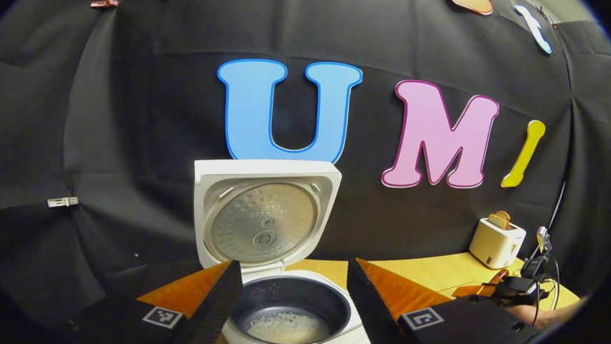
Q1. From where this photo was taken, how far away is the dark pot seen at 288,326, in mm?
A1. Somewhere near 380 mm.

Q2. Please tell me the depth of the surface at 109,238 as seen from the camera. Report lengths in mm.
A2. 509 mm, roughly.

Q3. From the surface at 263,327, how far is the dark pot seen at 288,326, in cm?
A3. About 5.2 cm apart.

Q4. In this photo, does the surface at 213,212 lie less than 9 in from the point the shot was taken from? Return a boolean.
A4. False

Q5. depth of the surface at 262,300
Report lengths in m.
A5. Its depth is about 0.415 m.

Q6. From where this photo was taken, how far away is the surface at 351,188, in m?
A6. The camera is 0.598 m from the surface at 351,188.

